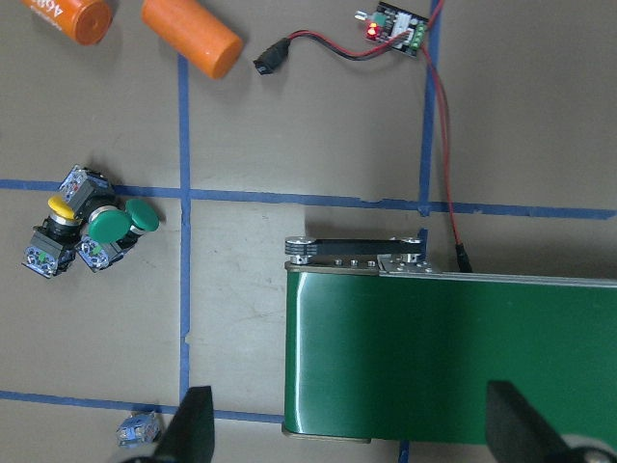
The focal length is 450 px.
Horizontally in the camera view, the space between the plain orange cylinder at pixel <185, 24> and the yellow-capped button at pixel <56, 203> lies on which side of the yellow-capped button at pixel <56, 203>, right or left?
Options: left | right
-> right
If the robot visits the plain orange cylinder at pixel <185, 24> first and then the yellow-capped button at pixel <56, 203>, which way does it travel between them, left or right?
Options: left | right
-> left
